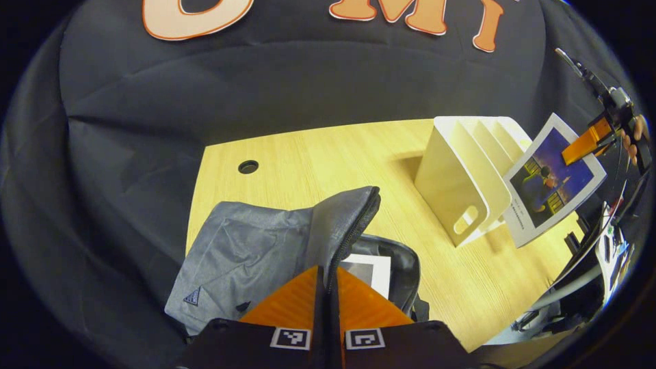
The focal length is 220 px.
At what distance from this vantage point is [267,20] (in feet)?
1.148

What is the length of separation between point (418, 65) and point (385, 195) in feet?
1.589

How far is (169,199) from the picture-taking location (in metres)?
0.627

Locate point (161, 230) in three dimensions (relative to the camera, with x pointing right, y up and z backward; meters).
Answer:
(-0.618, -0.199, -0.626)

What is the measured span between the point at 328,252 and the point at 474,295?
40.9 cm

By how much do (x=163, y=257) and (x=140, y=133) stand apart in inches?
21.65

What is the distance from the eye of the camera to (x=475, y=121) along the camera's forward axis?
444 millimetres

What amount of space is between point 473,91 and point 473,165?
0.535 metres

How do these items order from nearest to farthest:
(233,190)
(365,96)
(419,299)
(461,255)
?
(419,299) → (461,255) → (233,190) → (365,96)

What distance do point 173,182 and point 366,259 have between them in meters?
0.666

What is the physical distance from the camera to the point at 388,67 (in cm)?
54.7

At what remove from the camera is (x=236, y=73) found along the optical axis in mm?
451

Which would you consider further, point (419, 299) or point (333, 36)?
point (333, 36)

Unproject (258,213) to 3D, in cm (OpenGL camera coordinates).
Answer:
(-13.6, -6.5, -41.0)

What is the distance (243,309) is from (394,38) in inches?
30.52

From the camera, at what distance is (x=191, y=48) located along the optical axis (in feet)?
1.143

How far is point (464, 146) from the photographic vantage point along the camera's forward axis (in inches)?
16.37

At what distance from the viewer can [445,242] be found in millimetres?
423

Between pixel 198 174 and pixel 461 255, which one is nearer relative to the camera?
pixel 461 255

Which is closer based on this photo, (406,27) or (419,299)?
(419,299)

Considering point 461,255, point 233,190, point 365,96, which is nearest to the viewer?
point 461,255

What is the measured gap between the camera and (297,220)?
1.350 ft

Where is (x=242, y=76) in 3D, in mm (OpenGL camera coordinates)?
(-216, 312, -463)
